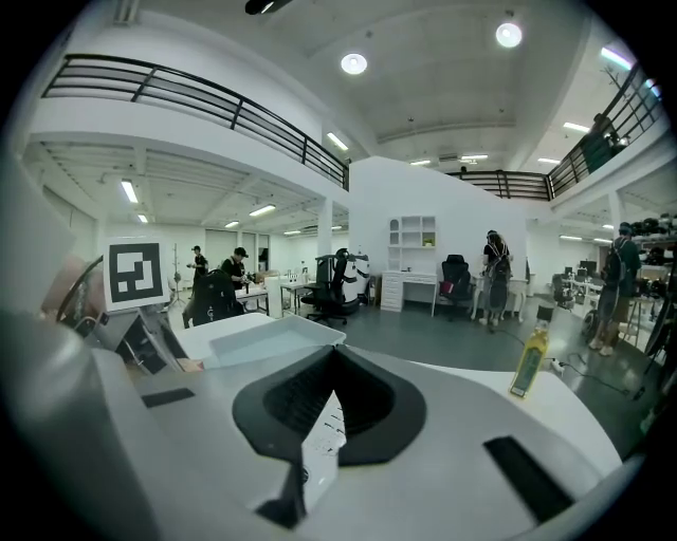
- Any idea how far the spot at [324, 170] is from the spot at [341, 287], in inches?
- 111.9 in
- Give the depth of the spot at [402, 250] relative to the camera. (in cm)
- 315.6 cm
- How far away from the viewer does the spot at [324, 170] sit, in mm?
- 3374 mm
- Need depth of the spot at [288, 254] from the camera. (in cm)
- 672.8 cm
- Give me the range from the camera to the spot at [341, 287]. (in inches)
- 86.4 in
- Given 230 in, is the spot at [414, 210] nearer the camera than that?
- Yes
